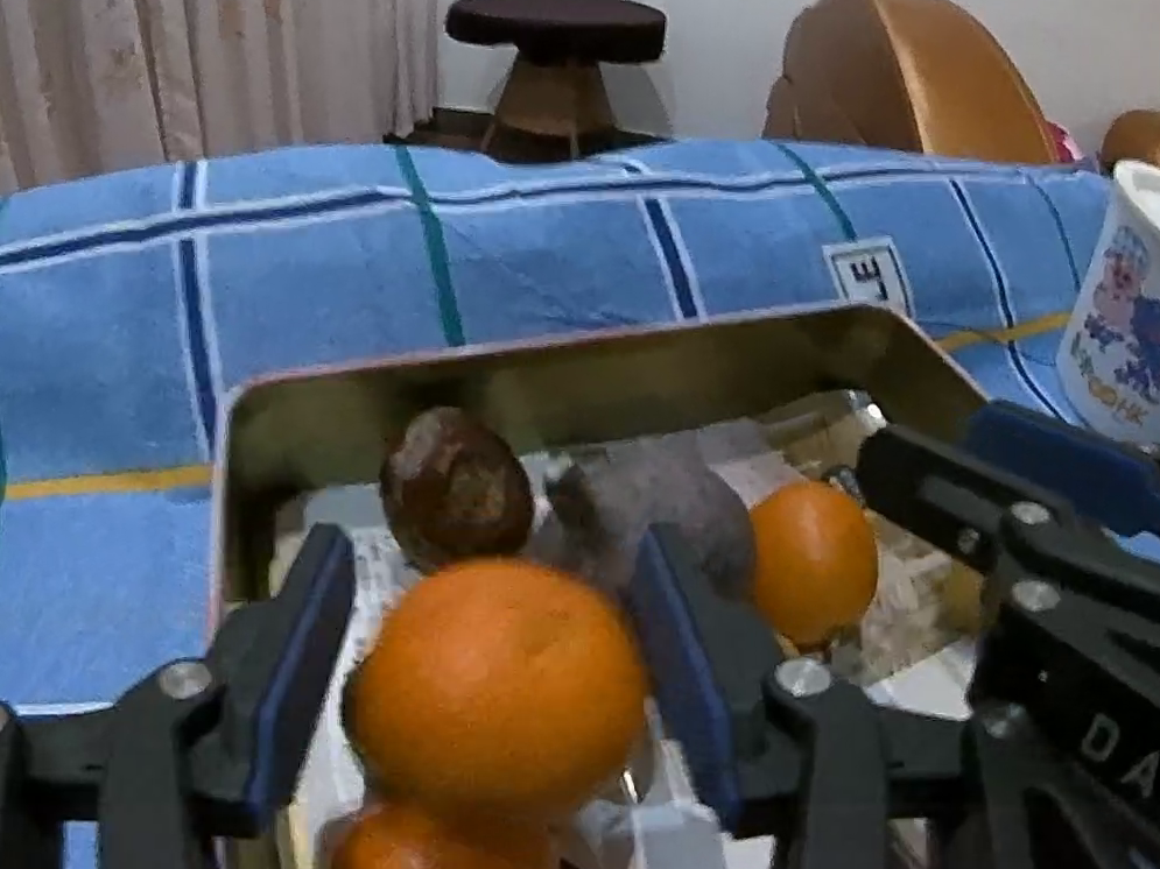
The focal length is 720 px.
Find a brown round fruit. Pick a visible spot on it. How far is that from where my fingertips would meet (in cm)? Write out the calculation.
Where the fingertips would meet: pixel (491, 547), depth ≈ 13.1 cm
Brown round fruit: pixel (456, 485), depth ≈ 16.6 cm
Ahead = object depth - fingertip depth = 16.6 - 13.1 = 3.5 cm
Right of the fingertips ≈ -0.8 cm
Down from the fingertips ≈ -0.6 cm
Total distance = √(ahead² + right² + down²) = √(3.5² + (-0.8)² + (-0.6)²) = 3.6 cm
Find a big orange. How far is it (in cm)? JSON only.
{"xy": [500, 690], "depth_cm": 7.7}
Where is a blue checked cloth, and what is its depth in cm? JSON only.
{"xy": [46, 359], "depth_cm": 19.5}
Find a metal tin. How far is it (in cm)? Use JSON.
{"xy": [607, 368], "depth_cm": 19.3}
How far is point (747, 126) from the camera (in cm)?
225.6
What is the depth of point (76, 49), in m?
0.980
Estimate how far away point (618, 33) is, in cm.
168.9
